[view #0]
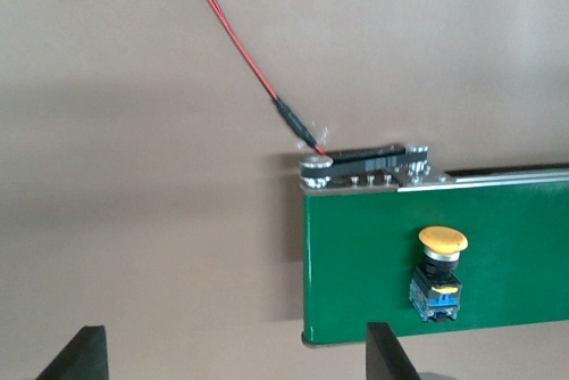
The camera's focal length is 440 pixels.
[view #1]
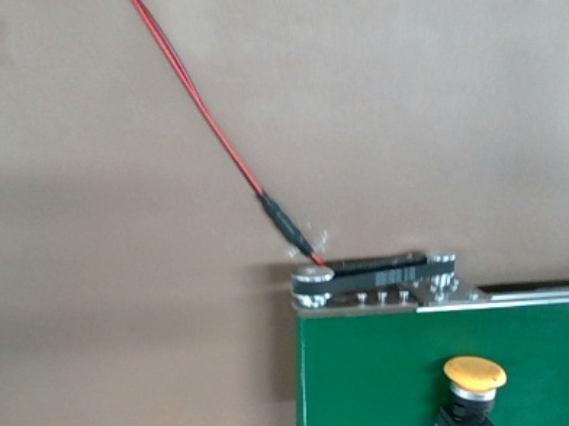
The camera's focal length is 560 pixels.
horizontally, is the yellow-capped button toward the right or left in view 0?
Right
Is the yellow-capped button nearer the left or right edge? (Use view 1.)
Right
